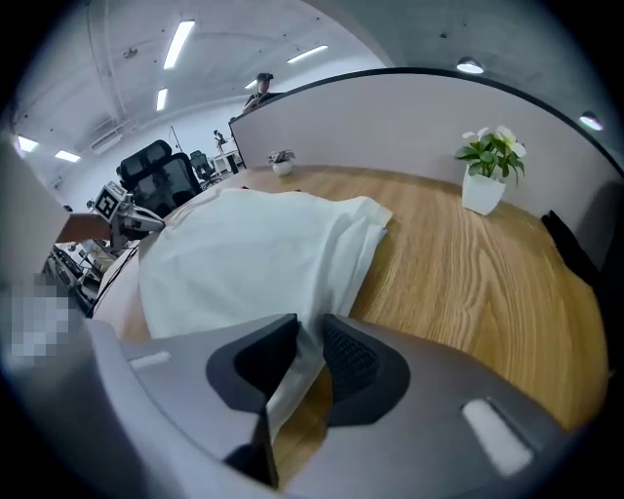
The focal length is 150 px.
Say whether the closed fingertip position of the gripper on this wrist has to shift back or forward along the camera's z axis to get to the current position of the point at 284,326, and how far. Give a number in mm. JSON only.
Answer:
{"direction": "back", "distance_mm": 19}

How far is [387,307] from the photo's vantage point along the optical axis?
113mm

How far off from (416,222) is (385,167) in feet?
0.77

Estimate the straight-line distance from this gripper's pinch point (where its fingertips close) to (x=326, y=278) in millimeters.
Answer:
37

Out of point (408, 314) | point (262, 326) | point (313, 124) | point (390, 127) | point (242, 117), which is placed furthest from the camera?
point (242, 117)

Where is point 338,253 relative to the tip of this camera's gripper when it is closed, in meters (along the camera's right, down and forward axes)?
(0.033, -0.043, 0.035)

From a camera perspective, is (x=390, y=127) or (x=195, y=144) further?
(x=195, y=144)

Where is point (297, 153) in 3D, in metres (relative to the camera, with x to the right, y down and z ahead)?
(-0.050, -0.314, 0.467)

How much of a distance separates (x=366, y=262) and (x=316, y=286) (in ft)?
0.17

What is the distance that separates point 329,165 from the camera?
432 millimetres

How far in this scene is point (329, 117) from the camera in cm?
32.7

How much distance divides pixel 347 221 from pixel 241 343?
15.1 cm

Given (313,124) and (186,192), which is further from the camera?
(186,192)

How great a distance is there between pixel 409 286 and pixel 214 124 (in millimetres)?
6492

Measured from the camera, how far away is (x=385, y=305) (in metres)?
0.11

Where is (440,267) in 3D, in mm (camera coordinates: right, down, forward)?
(136, 26, 127)

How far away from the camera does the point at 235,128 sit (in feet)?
1.75

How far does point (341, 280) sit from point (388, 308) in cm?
4.8

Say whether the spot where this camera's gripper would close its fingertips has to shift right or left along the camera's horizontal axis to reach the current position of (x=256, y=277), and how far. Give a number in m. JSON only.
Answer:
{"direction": "left", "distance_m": 0.048}

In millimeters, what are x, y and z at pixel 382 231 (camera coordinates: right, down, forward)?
(82, -14, 162)

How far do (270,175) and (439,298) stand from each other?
512 mm

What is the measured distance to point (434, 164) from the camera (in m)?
0.26

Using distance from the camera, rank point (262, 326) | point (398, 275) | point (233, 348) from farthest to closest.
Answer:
point (398, 275) → point (262, 326) → point (233, 348)

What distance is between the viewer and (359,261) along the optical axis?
134 mm

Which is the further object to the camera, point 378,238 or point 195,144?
point 195,144

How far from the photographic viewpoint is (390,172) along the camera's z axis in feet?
1.07

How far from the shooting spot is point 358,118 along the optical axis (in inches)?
11.46
